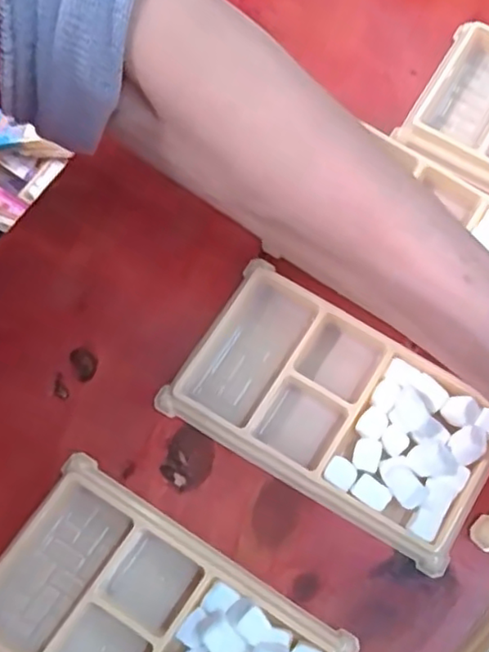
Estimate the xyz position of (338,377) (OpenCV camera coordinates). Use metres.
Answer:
(0.043, 0.024, 0.270)

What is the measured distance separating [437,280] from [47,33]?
0.451ft

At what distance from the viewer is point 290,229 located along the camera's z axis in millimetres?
213

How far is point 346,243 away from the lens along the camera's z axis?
0.20 m

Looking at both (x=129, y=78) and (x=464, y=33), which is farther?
(x=464, y=33)

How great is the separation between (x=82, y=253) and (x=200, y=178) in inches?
3.75

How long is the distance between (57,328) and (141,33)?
0.13 meters

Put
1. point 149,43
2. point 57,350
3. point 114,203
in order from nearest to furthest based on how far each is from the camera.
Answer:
point 149,43 → point 57,350 → point 114,203

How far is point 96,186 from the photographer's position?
0.31 m

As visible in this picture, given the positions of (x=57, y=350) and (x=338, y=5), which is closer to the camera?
(x=57, y=350)

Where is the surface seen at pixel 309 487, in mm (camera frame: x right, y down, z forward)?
(27, 66, 241)

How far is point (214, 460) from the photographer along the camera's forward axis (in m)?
0.26

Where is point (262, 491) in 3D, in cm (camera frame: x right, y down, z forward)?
(0.8, 7.0, 24.8)

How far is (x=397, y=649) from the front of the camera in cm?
22.0

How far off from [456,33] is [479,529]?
0.25 m

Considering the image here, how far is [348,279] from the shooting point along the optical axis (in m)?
0.21

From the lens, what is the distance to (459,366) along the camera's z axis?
7.68 inches

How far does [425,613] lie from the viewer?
224mm

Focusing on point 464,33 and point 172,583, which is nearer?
point 172,583

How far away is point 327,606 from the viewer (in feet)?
0.75

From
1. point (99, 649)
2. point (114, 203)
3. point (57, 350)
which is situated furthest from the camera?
point (114, 203)

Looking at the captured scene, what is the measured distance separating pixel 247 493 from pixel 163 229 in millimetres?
132

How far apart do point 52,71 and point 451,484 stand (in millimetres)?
199
